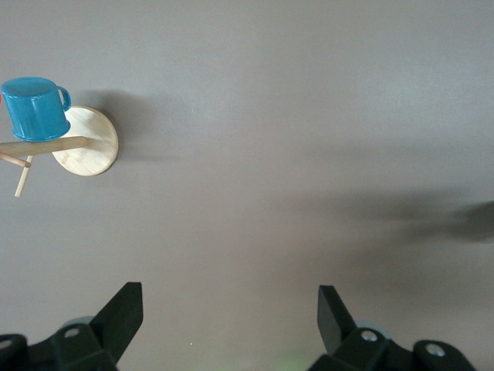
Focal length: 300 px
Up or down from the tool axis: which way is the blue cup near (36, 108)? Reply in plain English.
To aim directly at the blue cup near (36, 108), the end effector must shift, in its own frame, up.
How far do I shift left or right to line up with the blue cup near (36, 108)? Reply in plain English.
Relative to the jaws, the side-to-side position of the blue cup near (36, 108) is 28.6 cm left.
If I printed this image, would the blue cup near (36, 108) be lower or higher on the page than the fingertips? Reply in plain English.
The blue cup near (36, 108) is higher in the image.
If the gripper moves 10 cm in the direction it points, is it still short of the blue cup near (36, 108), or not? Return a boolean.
true
